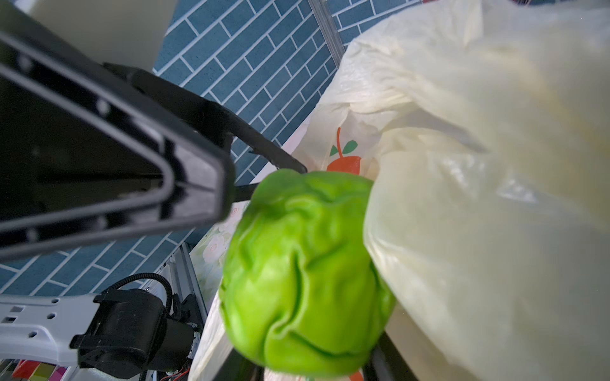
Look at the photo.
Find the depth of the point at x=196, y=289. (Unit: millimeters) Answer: 450 millimeters
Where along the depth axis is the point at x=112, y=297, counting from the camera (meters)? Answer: 0.27 meters
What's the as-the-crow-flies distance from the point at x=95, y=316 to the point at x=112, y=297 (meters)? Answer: 0.02 meters
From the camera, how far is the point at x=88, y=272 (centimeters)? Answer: 50 centimeters
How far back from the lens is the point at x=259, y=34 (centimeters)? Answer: 56 centimeters
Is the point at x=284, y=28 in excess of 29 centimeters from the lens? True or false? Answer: true
